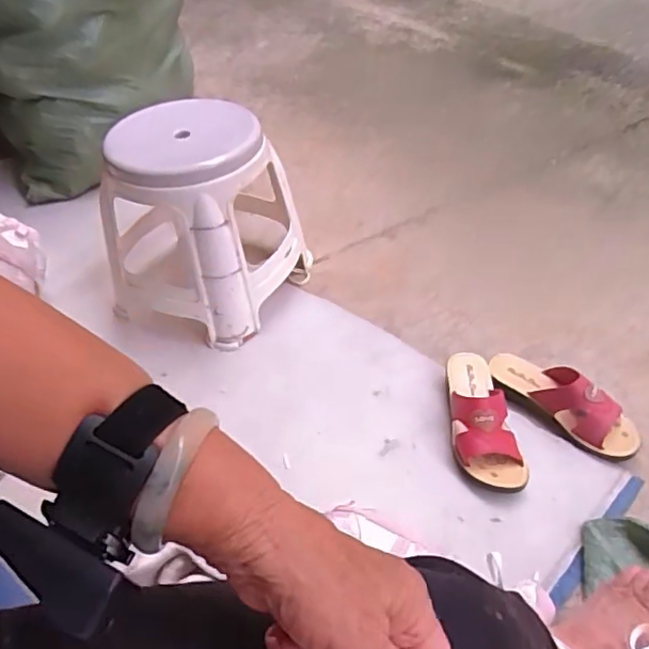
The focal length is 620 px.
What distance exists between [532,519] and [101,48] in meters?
1.197

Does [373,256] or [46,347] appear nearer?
[46,347]

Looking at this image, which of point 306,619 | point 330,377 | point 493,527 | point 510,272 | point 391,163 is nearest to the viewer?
point 306,619

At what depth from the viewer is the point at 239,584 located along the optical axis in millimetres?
266

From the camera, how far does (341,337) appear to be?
3.388ft

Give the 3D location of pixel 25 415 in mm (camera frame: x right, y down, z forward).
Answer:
(-124, 38, 256)

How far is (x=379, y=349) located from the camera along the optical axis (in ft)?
3.298

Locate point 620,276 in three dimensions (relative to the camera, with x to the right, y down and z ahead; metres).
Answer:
(0.507, -0.081, 1.056)

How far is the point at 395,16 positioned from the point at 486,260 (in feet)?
4.701

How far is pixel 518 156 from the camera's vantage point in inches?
58.69

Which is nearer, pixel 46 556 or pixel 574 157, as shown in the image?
pixel 46 556

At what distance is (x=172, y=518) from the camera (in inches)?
10.00

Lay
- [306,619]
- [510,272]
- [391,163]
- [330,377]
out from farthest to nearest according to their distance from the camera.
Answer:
1. [391,163]
2. [510,272]
3. [330,377]
4. [306,619]

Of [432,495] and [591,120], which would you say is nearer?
[432,495]

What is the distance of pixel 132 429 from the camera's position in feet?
0.862

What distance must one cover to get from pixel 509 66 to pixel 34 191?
1.389 metres

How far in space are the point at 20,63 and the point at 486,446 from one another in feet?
3.662

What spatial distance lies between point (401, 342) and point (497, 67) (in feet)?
4.104

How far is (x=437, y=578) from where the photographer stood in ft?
1.191

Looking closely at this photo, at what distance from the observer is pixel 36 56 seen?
47.30 inches

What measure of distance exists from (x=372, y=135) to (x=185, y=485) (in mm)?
1379

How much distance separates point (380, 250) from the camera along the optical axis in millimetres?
1204

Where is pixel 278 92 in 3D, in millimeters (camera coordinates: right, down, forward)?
(-136, -681, 1811)
